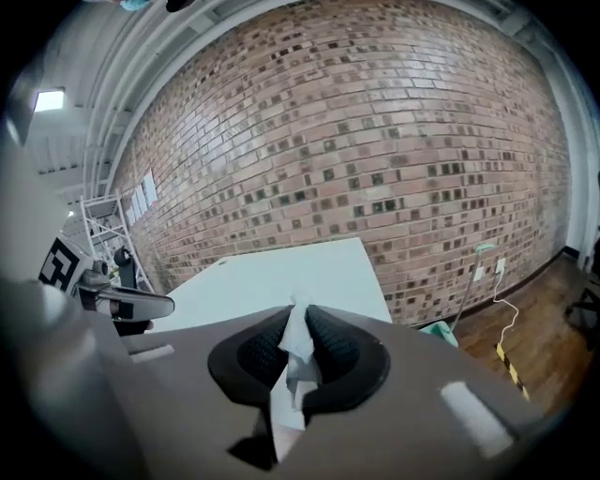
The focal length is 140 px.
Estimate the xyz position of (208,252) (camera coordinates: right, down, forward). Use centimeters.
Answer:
(-64.2, 11.3, 86.6)

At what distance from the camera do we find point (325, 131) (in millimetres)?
507

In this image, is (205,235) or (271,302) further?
(205,235)

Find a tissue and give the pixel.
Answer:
(296, 347)

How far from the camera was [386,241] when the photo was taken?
58.1 centimetres

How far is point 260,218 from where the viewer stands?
2.284 feet

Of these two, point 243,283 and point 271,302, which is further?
point 243,283

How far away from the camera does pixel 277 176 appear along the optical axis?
611mm

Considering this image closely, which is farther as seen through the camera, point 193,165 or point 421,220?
point 193,165

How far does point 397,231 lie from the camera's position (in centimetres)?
55.7

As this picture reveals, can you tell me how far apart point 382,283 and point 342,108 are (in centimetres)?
83.2

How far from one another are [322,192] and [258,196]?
30.8 centimetres

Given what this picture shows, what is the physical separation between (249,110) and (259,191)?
1.390 ft

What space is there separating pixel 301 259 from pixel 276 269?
102mm

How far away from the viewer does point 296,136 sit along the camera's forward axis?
0.54 metres

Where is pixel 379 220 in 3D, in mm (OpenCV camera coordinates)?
(332, -66, 565)

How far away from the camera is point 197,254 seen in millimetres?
906

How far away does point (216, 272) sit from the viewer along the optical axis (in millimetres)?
597
